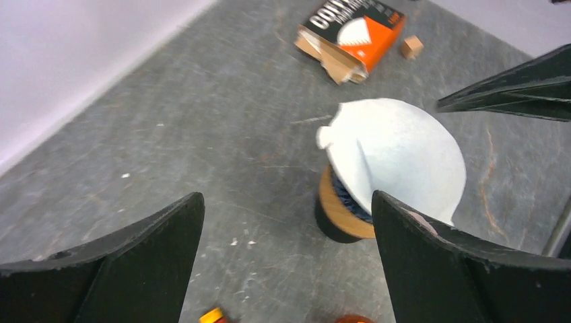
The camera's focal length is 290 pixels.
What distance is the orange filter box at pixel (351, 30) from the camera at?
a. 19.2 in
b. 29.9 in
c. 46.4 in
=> a
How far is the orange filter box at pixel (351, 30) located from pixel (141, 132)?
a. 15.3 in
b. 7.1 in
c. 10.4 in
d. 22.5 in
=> a
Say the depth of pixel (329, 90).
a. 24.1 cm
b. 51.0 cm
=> b
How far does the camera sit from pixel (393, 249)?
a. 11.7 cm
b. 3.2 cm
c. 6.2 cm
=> a
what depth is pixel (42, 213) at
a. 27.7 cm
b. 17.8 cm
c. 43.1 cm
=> c
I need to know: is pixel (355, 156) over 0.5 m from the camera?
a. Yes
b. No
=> b
